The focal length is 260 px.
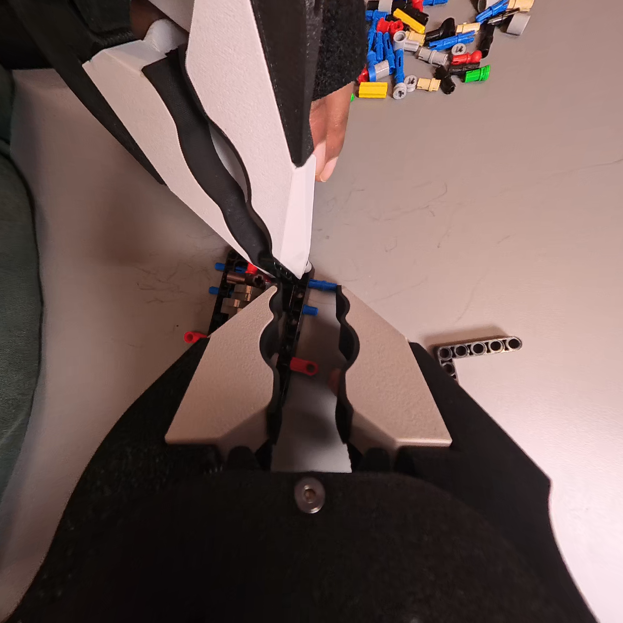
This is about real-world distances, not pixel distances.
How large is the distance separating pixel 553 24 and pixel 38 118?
14.89 inches

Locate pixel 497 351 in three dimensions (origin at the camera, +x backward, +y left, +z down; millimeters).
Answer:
(-130, -93, 20)

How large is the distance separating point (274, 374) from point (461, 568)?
56 millimetres

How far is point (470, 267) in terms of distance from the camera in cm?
14.2

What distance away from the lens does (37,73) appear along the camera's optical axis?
0.231 metres

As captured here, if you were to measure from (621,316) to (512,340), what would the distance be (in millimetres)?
50

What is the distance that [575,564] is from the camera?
12.1 centimetres

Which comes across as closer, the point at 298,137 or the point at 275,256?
the point at 298,137

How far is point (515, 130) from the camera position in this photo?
143 mm

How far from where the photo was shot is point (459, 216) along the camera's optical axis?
0.479ft

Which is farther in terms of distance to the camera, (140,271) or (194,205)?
(140,271)

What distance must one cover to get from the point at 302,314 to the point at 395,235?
71 mm

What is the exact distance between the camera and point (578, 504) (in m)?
0.123

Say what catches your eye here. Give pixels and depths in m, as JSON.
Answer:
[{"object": "dark grey L-shaped beam", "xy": [478, 349], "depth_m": 0.134}]

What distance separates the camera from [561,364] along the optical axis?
129mm

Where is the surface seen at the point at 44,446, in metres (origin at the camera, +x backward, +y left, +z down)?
(-0.193, 0.197, 0.100)

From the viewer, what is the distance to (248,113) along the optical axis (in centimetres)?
7.7

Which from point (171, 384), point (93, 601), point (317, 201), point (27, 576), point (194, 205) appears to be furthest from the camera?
point (27, 576)
